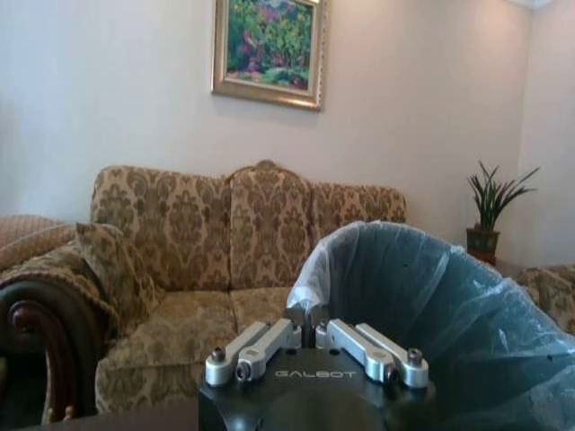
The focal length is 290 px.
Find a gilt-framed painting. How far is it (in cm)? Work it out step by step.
Location: (268, 40)
Edge pixels: (214, 51), (323, 55)
Span in pixels = √((323 − 214)² + (55 − 51)²) = 109 px
True span ≈ 79.4 cm
Depth = focal length × true span ÷ span in pixels = 290 × 79.4 ÷ 109 = 211.2 cm
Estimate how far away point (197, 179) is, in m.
1.739
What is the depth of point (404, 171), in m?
2.520
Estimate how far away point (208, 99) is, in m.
1.981
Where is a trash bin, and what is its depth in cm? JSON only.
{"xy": [499, 358], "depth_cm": 27.0}
